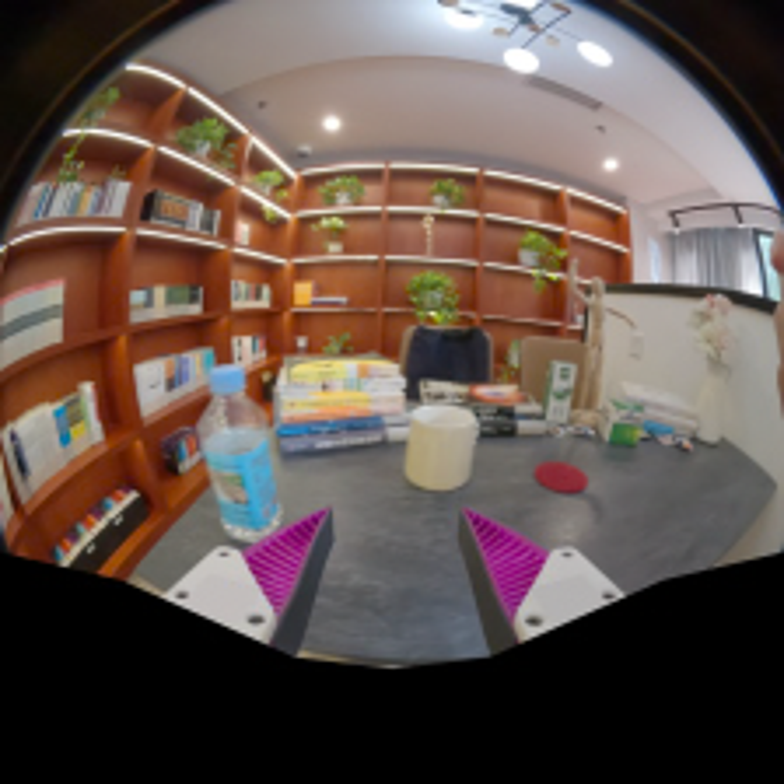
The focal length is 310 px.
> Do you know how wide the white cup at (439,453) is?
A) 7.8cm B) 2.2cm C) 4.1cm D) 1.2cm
A
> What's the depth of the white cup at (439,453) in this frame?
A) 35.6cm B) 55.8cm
A
